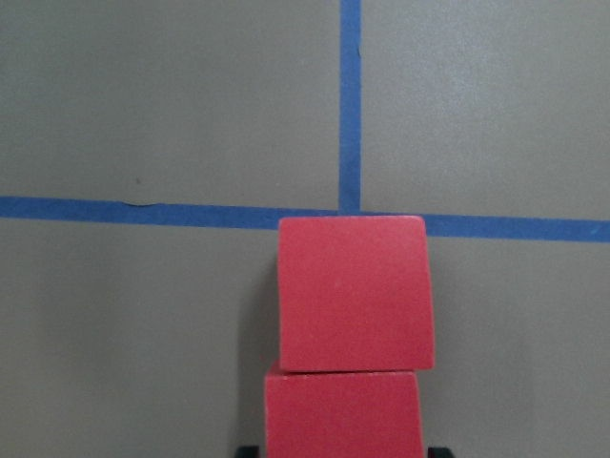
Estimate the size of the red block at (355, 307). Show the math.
Actual size ~ 5.1 cm
Edges: (354, 217), (357, 371)
Apparent size = sqrt((357 - 354)**2 + (371 - 217)**2) = 154 px
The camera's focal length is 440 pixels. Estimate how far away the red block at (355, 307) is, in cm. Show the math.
Distance from the camera = focal length * actual size / apparent size = 440 * 5.1 / 154 = 14.6 cm
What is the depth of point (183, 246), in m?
0.20
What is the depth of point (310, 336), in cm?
14.5
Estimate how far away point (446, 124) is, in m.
0.20
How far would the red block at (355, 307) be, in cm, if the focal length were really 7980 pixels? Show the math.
Distance from the camera = focal length * actual size / apparent size = 7980 * 5.1 / 154 = 264.3 cm
